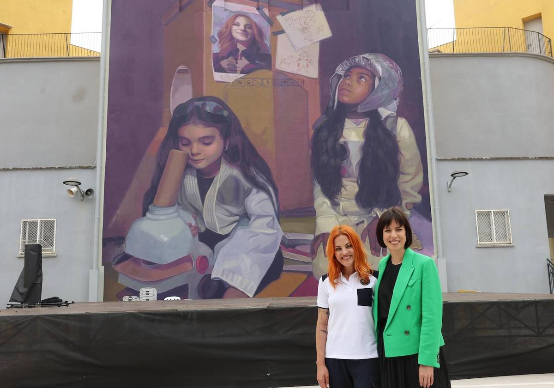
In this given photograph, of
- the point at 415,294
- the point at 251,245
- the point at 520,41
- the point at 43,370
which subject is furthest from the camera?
the point at 520,41

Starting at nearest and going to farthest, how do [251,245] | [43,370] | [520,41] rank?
[43,370] < [251,245] < [520,41]

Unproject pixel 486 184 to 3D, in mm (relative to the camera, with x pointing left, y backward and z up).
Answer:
(-5651, -14766, 255)

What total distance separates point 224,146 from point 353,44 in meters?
4.58

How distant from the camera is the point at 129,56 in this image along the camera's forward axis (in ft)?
49.0

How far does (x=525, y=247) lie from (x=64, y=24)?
20858 millimetres

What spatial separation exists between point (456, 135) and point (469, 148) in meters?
0.57

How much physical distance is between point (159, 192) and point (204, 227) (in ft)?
4.88

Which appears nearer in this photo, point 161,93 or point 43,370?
point 43,370

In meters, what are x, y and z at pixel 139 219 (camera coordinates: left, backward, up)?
(3.52, -14.04, -0.66)

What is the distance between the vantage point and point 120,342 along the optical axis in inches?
291

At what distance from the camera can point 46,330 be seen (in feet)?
24.2

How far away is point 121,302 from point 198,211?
4.12 meters

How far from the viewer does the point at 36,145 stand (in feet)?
54.5

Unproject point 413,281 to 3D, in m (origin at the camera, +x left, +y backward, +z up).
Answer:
(-0.89, -3.59, -0.57)

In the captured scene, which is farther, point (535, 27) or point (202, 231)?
point (535, 27)

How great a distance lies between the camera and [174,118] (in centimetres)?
1458

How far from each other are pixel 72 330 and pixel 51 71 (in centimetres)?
1199

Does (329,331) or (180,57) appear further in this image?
(180,57)

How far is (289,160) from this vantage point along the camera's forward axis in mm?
14438

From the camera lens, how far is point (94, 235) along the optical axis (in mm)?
14016

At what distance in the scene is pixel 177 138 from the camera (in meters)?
14.5

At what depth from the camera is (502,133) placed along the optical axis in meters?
16.9
